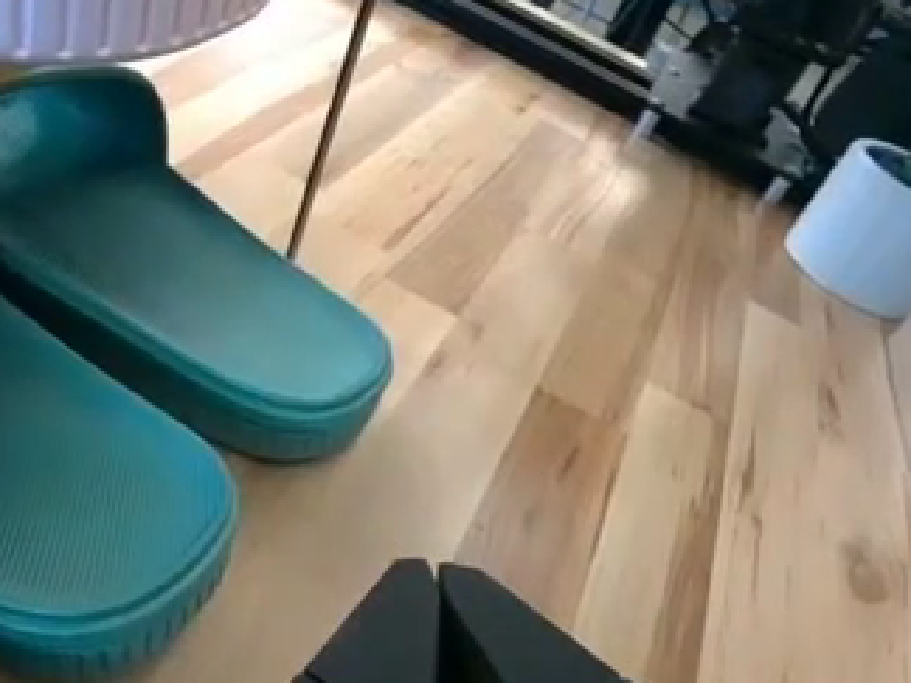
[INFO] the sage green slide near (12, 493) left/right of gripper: left
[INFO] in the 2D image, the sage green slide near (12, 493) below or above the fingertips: above
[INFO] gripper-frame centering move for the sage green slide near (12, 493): left: 104 millimeters, down: 38 millimeters
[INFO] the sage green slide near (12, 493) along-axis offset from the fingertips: 126 millimeters
